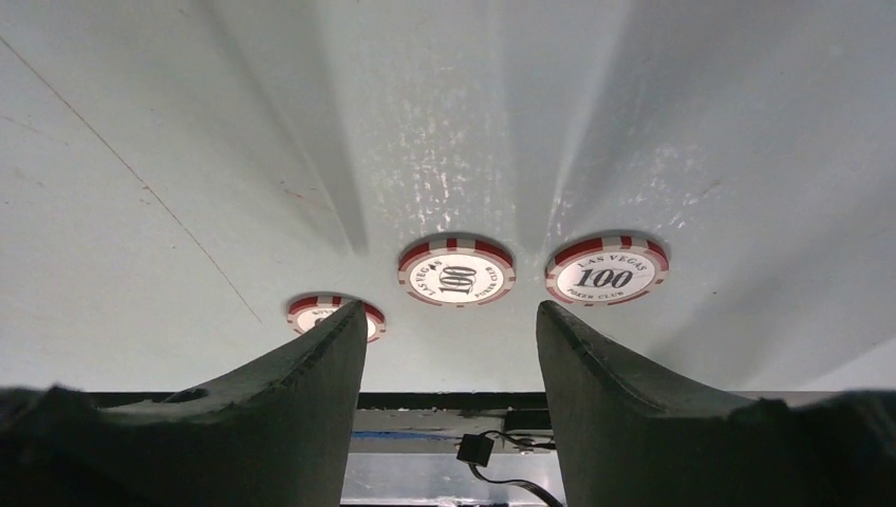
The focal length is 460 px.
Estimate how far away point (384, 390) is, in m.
0.265
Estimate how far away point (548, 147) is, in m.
0.109
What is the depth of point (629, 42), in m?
0.087
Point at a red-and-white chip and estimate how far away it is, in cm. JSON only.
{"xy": [604, 269], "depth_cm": 14.9}
